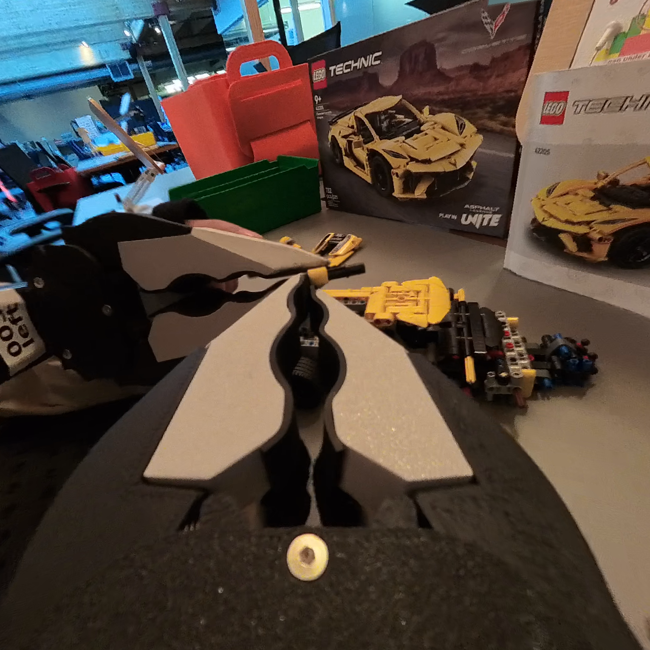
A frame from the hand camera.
The distance between the camera and the spot at (542, 203) comes out to 341 mm.
The z-distance from the camera to the spot at (558, 106) is 296 mm.
From the lens, the spot at (389, 52) is about 472 mm away.
